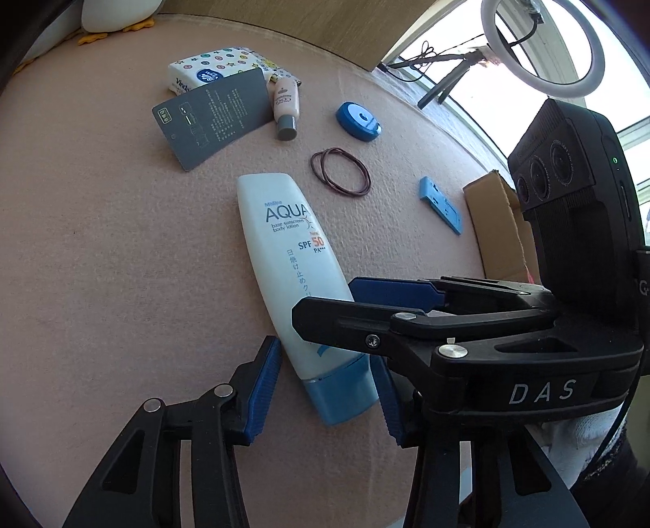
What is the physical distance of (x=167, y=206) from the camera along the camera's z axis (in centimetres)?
11.4

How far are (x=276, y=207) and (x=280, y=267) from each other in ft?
0.107

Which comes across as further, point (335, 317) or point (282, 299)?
point (282, 299)

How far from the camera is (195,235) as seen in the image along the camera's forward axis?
0.120m

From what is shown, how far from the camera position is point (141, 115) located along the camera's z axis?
0.111 metres

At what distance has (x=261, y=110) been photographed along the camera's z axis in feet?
0.513

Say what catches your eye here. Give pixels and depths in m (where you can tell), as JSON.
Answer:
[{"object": "sunscreen tube", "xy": [293, 264], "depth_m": 0.117}, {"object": "pink mat", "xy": [101, 243]}]

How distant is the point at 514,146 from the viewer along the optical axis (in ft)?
2.021

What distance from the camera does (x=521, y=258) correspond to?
0.763ft

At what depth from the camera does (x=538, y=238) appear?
0.100 metres

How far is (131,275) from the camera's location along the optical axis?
0.317 feet

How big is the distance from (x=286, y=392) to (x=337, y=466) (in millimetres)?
63

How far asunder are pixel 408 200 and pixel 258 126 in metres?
0.153

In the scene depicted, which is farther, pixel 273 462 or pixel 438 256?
pixel 438 256

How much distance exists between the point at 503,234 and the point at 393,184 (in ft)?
0.552

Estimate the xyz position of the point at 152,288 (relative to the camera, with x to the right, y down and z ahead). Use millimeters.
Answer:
(-86, 5, 102)

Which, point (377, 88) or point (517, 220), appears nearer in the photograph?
point (377, 88)

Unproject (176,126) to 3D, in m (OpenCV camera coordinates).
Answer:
(-0.089, -0.089, 0.109)
